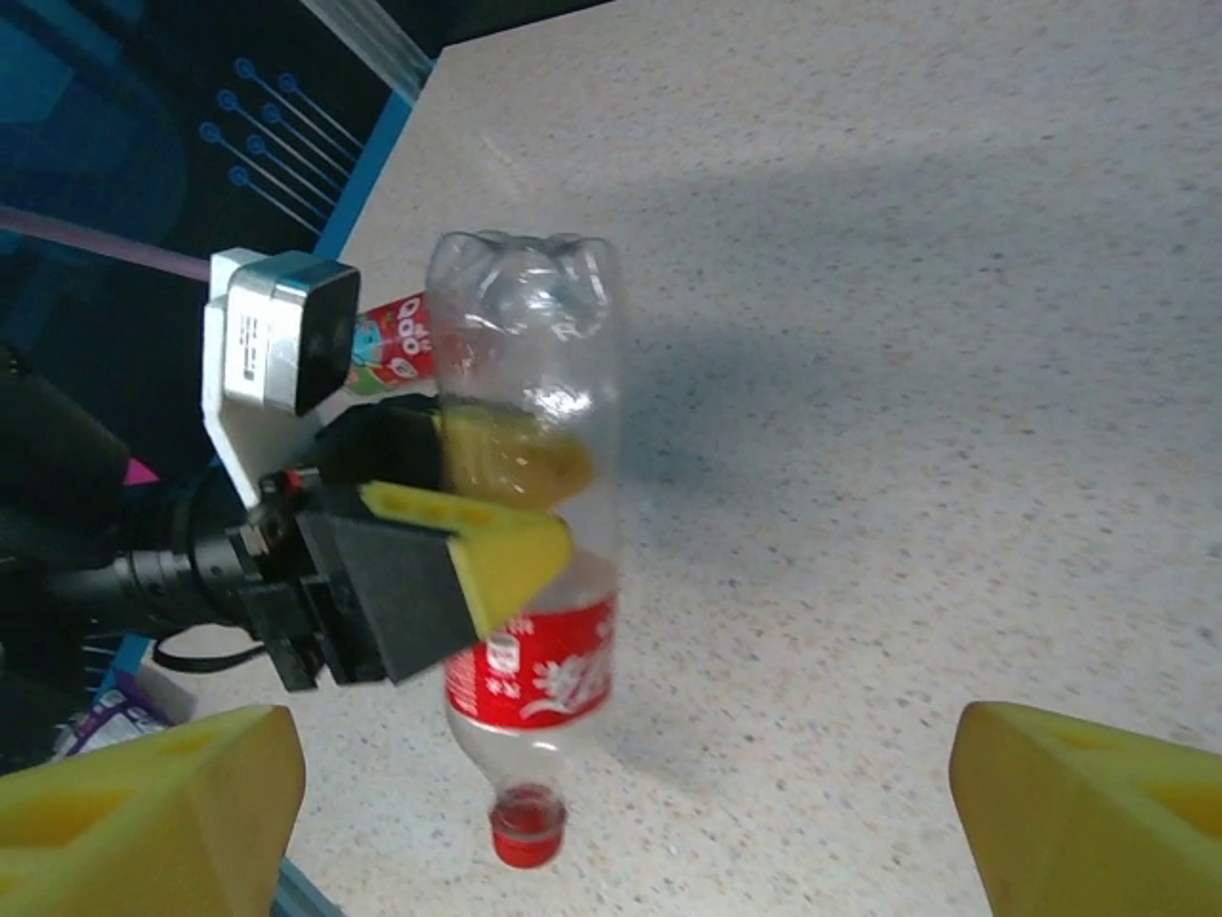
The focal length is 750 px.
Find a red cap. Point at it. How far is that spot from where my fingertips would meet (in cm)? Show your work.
Where the fingertips would meet: pixel (624, 744), depth ~ 9.3 cm
Red cap: pixel (527, 812), depth ~ 28.4 cm
Forward = object depth - fingertip depth = 28.4 - 9.3 = 19.1 cm
Right of the fingertips ~ -3.4 cm
Down from the fingertips ~ 9.8 cm
Straight-line distance = sqrt(forward**2 + right**2 + down**2) = sqrt(19.1**2 + (-3.4)**2 + 9.8**2) = 21.7 cm
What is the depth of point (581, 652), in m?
0.253
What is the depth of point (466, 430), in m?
0.241
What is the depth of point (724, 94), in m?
0.513
